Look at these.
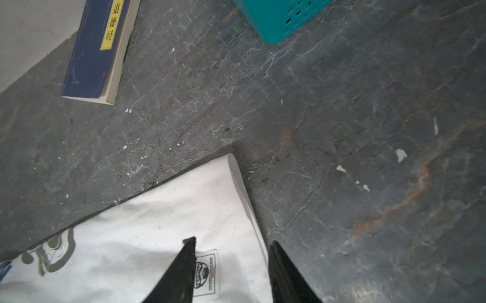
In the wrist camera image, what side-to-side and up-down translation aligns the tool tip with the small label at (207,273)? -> 2.7 cm to the left, 10.8 cm down.
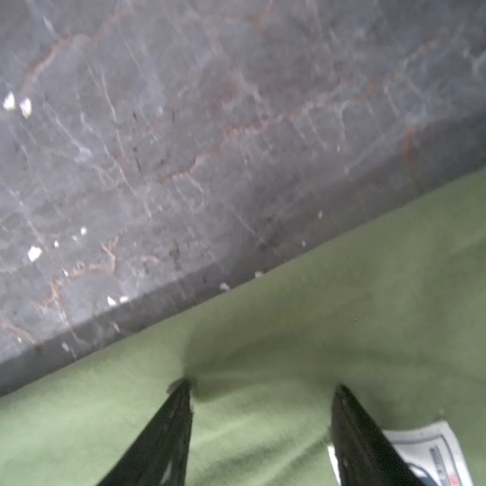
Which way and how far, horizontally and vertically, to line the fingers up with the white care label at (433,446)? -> 5.8 cm to the right, 1.0 cm down.
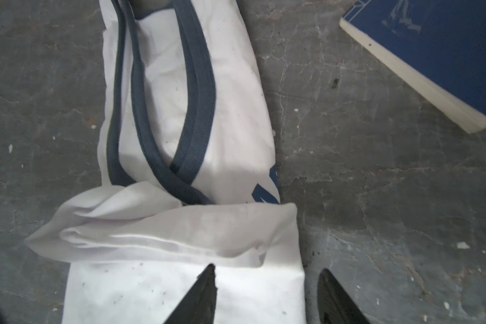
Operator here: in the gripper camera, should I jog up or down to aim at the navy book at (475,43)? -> Up.
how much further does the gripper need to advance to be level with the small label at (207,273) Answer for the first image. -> 4.9 cm.
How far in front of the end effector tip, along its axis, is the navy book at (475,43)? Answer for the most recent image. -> 9.3 cm.
